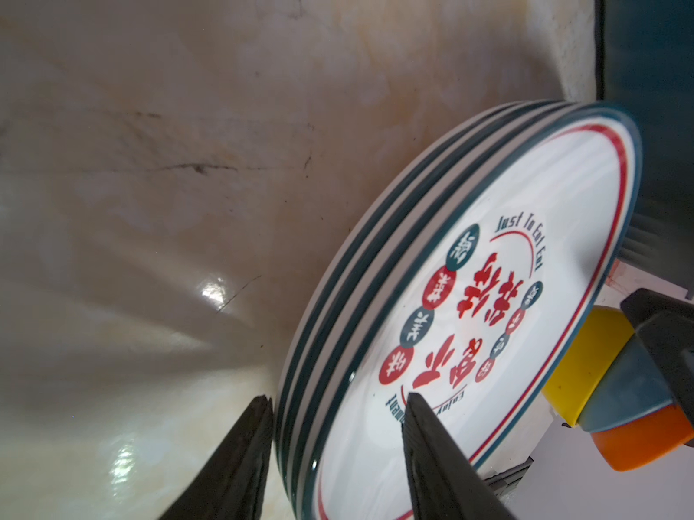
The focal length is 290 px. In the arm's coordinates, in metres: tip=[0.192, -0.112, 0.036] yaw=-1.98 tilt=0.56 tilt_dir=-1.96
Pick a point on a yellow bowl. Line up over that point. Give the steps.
Yellow bowl: at (606, 331)
Spot straight below the gripper: (289, 352)
Gap right in the image: about 0.256 m
Gap up in the image: about -0.075 m (measured in the arm's xy plane; from this camera angle, the point appears above the landing spot)
Image right, in the arm's axes = (cos(yaw), sin(yaw)) = (cos(-1.98), sin(-1.98)) = (-0.398, -0.917)
Image up, in the arm's axes = (-sin(yaw), cos(yaw)) = (0.917, -0.398)
Move = gap right * image right + gap up * image up = 0.256 * (-0.398, -0.917) + (-0.075) * (0.917, -0.398) = (-0.171, -0.205) m
Goal = tip + move = (0.192, -0.112) + (-0.171, -0.205) = (0.021, -0.317) m
Distance to move = sqrt((-0.171)^2 + (-0.205)^2) = 0.267 m
Lined up to begin with (within 0.02 m)? 0.267 >= 0.02, so no
